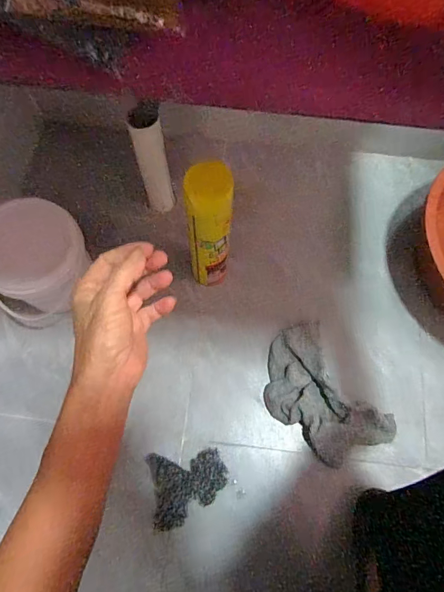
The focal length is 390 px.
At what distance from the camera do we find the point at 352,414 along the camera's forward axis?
62.5cm

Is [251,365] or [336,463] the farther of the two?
[251,365]

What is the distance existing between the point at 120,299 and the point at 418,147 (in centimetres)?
86.2

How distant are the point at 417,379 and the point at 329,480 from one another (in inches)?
9.13

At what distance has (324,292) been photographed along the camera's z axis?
697 mm

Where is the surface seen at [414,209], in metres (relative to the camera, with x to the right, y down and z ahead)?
(0.382, -0.173, 0.770)

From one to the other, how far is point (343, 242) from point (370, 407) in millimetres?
306

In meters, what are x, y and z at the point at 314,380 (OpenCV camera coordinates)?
(0.155, 0.141, 0.650)

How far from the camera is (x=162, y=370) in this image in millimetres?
663

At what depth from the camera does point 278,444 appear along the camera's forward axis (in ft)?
2.089

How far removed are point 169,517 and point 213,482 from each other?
0.257 ft

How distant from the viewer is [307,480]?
1.998ft

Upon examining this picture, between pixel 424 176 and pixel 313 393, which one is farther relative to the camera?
pixel 424 176

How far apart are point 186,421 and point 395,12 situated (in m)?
0.590

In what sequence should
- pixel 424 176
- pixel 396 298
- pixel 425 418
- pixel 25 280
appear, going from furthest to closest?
1. pixel 424 176
2. pixel 396 298
3. pixel 425 418
4. pixel 25 280

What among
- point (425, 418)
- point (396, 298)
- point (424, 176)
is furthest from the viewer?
point (424, 176)

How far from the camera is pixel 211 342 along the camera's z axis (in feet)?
2.265

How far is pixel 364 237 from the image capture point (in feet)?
2.457

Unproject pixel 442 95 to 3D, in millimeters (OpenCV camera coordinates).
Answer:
(198, -180, 348)

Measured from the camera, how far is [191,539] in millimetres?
591

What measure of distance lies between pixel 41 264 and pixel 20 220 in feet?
0.227

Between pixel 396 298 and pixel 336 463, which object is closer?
pixel 336 463

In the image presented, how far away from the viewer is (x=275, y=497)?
610 mm
